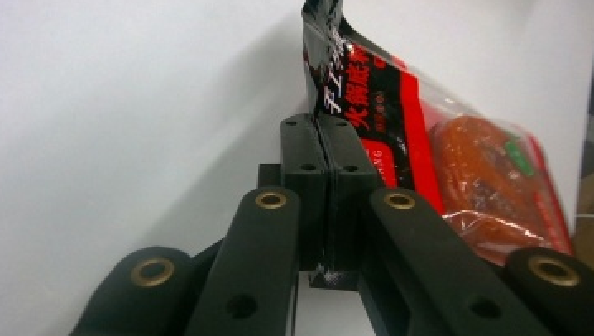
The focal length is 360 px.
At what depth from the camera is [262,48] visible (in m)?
0.161

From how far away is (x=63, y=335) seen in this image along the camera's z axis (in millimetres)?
90

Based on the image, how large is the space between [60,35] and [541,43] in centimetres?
29.5

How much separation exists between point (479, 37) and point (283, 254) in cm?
22.9

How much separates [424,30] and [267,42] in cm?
10.5

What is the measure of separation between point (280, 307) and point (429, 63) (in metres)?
0.182

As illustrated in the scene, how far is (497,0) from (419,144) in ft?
0.696

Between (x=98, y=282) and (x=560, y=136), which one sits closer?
(x=98, y=282)

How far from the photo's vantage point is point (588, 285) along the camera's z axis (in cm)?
5.8

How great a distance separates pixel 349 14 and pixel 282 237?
16.4cm

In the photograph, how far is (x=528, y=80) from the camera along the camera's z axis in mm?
228

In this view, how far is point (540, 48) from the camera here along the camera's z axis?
0.253 metres

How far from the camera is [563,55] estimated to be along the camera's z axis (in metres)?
0.260

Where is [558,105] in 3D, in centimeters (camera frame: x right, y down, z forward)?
(16.4, -4.0, 22.7)

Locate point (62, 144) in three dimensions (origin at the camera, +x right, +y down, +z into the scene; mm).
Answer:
(-74, -7, 111)

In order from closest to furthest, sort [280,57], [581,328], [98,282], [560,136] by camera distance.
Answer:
1. [581,328]
2. [98,282]
3. [280,57]
4. [560,136]

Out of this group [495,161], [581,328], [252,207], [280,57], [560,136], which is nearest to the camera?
[581,328]

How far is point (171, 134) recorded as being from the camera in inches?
4.96

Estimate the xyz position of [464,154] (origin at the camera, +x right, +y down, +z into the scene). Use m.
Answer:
(0.063, -0.005, 0.136)

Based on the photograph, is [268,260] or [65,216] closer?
[268,260]

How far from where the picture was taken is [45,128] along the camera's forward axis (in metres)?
0.112

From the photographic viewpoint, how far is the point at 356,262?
0.291 ft

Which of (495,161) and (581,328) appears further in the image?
(495,161)
